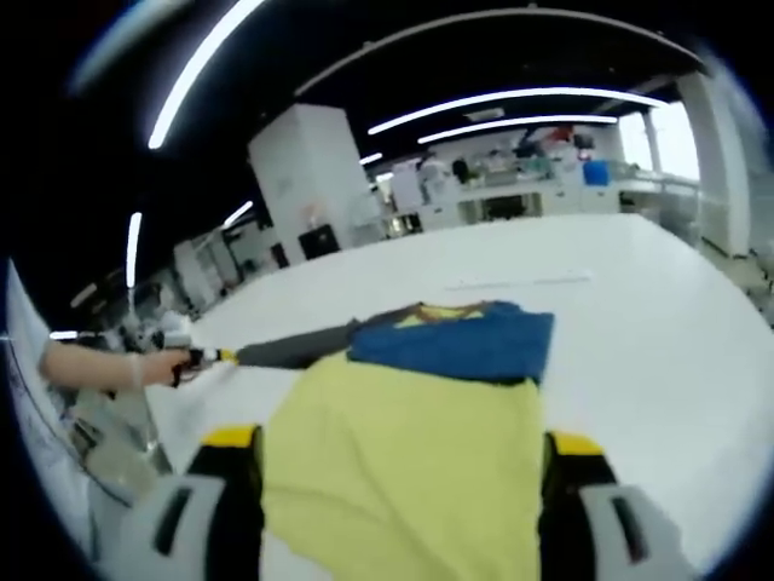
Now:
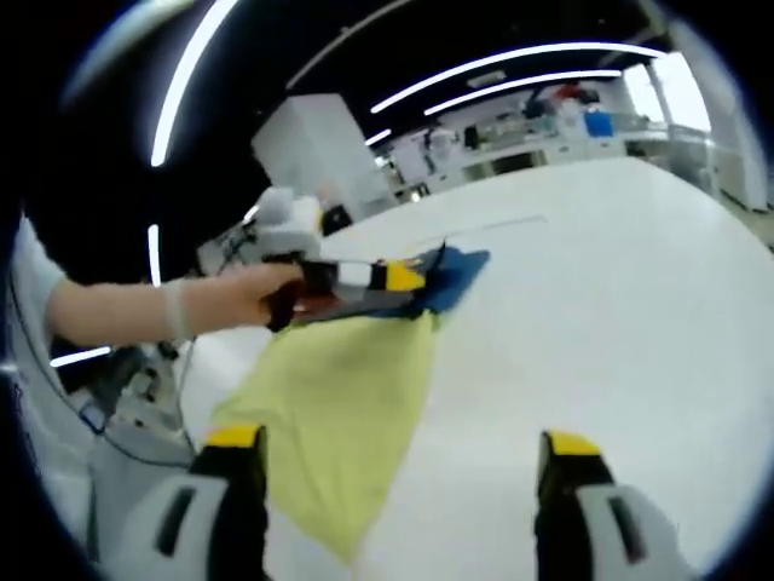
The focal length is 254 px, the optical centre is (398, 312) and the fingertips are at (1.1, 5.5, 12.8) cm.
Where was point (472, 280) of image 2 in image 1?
[549, 342]
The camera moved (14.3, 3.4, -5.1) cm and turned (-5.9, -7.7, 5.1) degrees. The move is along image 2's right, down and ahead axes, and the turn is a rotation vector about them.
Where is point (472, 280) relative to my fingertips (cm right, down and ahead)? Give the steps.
Match in image 1: (549, 342)
Lens distortion: too large to triangulate
Depth ≈ 31.1 cm
Right of the camera ≈ 9.3 cm
Down from the camera ≈ -4.1 cm
Offset = (right, down, depth) - fingertips = (9.3, -4.1, 31.1) - (1.1, 5.5, 12.8) = (8.2, -9.6, 18.3) cm
Would closing now pinch that exact spot? no
